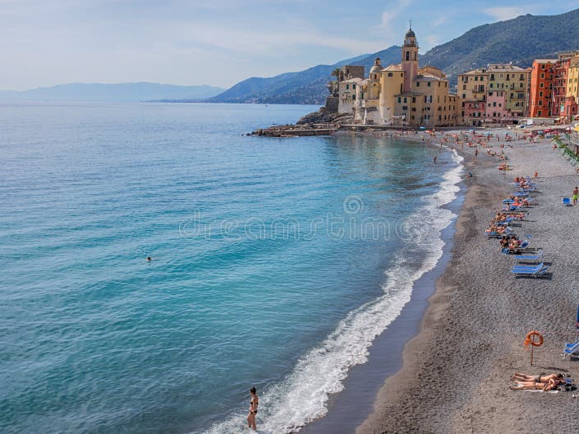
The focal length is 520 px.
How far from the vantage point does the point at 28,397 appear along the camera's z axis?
58.6 feet

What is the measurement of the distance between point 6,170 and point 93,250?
42548 millimetres

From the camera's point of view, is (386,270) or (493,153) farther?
(493,153)

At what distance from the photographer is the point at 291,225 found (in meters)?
41.0

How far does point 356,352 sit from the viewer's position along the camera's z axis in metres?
20.4

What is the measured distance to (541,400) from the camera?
15.5m

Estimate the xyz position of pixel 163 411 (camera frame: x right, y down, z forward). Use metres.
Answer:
(-4.06, 6.30, 16.89)

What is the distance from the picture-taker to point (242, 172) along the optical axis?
6974 centimetres

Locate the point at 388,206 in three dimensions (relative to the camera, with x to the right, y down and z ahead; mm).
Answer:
(9111, -941, 47603)

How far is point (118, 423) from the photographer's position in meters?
16.3

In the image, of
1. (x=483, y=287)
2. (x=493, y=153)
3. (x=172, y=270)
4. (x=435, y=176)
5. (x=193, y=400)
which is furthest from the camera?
(x=493, y=153)

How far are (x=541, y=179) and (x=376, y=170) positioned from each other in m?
22.9

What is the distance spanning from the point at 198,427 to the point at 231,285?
1250 cm

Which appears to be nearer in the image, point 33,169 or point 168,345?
point 168,345

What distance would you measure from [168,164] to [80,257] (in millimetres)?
47290

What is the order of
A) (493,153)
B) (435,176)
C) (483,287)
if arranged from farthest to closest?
(493,153), (435,176), (483,287)

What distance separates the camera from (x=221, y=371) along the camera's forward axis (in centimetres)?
1932

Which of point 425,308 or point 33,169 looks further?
point 33,169

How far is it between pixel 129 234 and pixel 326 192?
23749 millimetres

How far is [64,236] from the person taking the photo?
36520 millimetres

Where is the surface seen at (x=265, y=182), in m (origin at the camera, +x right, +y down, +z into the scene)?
(-2.91, -4.14, 61.90)

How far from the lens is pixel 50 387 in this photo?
18415 millimetres

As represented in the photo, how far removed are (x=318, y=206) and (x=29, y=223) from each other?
23980mm
